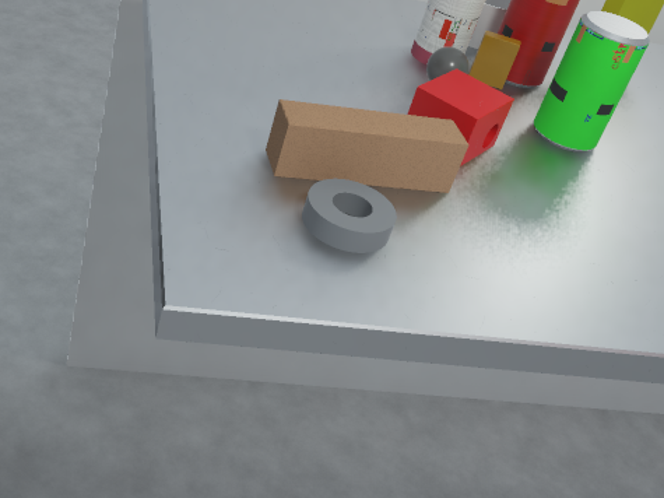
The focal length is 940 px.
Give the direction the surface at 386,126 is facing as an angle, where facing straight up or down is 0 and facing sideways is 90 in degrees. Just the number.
0

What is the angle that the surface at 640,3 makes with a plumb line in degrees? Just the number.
0

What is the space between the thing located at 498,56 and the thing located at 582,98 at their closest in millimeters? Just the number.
60

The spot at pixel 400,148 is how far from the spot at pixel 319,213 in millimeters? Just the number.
112

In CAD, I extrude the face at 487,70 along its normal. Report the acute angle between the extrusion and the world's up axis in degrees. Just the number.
90

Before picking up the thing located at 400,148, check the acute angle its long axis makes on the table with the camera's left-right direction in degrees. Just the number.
14

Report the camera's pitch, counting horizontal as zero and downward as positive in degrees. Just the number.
34

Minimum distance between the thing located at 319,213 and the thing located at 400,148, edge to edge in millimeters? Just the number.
23

